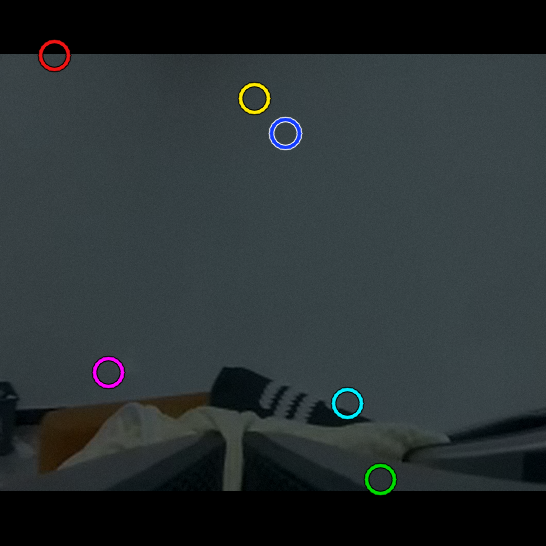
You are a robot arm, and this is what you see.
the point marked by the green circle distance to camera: 0.058m.
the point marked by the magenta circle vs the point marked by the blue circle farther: The point marked by the magenta circle.
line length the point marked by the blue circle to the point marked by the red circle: 1.197m.
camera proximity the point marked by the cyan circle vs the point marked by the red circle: The point marked by the cyan circle.
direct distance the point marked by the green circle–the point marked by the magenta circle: 1.711m.
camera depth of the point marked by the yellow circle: 1.306m.
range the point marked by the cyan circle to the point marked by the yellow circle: 1.282m.
